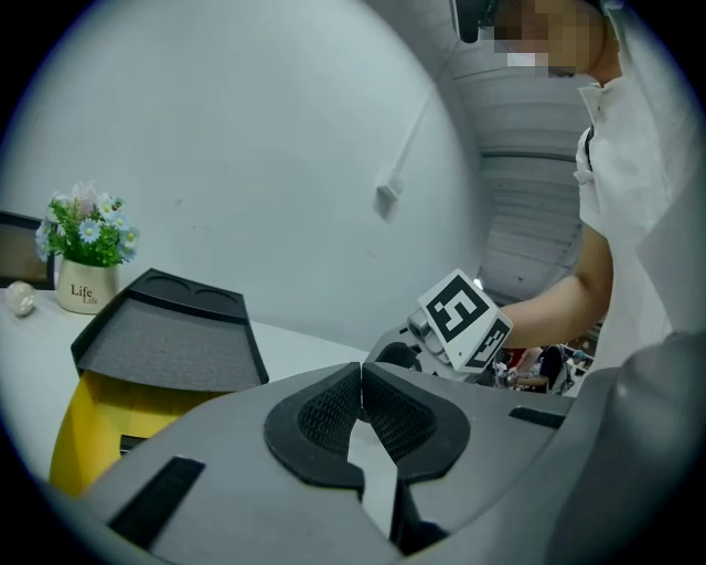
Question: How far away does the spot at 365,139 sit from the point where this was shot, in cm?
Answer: 46.3cm

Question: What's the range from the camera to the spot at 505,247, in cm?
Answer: 233.6cm

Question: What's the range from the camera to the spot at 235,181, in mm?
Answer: 299mm

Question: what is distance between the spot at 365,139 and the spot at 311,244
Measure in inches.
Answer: 15.9in

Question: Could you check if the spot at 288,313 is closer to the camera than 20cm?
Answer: Nope

